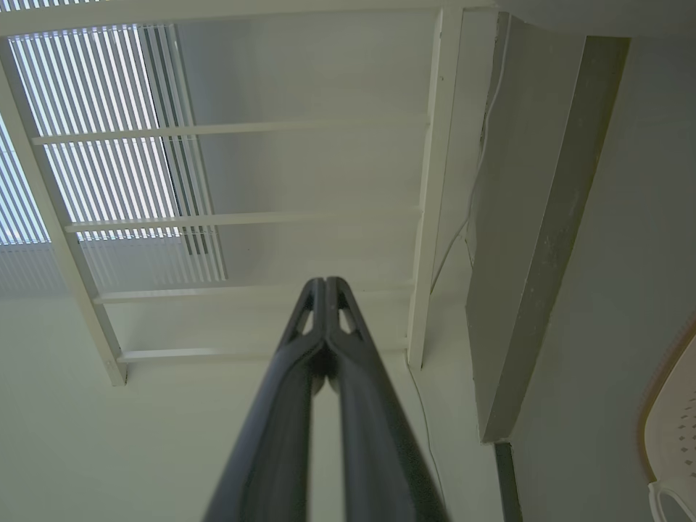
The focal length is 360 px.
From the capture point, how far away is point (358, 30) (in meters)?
0.79

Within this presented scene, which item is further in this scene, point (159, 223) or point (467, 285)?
point (467, 285)

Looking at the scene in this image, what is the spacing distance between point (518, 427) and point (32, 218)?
1.47 m

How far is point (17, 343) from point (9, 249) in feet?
0.94

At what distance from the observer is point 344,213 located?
0.75 metres

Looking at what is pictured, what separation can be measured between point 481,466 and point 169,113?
1123 mm

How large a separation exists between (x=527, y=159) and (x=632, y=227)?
0.21 metres

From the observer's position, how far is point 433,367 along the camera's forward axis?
97.1 centimetres

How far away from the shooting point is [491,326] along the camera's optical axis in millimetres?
864

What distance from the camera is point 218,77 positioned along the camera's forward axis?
0.81 meters

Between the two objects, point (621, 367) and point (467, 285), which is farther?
point (467, 285)

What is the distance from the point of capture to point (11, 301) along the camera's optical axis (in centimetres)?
99.5

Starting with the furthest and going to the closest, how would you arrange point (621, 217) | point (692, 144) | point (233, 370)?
point (233, 370)
point (621, 217)
point (692, 144)

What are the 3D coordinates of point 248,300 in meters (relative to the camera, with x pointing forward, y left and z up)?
(0.988, 0.282, -0.113)

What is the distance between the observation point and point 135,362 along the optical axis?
0.92m

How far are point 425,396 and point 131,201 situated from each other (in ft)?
2.99

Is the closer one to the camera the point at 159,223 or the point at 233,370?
the point at 159,223

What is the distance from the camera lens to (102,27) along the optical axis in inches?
22.21

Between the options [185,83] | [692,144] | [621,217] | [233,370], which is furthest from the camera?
[233,370]

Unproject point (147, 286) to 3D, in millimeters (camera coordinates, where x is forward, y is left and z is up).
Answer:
(1039, 615, -80)

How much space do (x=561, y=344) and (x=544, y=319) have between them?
54 mm

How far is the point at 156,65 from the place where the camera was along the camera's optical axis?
696mm

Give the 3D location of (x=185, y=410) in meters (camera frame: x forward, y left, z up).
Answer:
(0.906, 0.432, -0.399)
